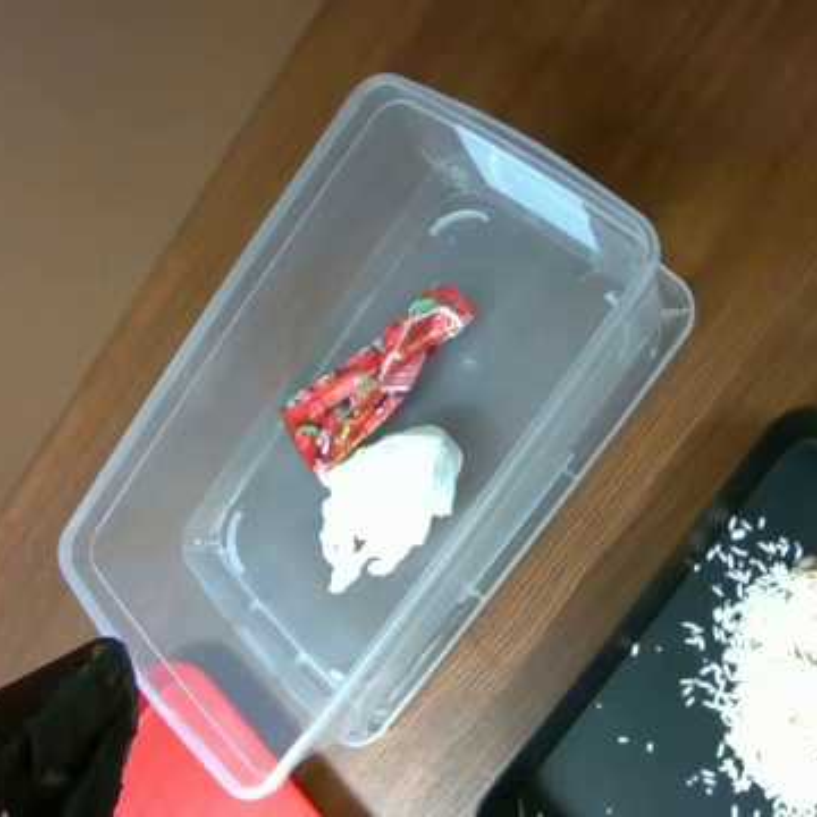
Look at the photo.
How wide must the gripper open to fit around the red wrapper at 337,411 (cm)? approx. 3.9 centimeters
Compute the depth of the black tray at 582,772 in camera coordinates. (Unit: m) approx. 0.373 meters
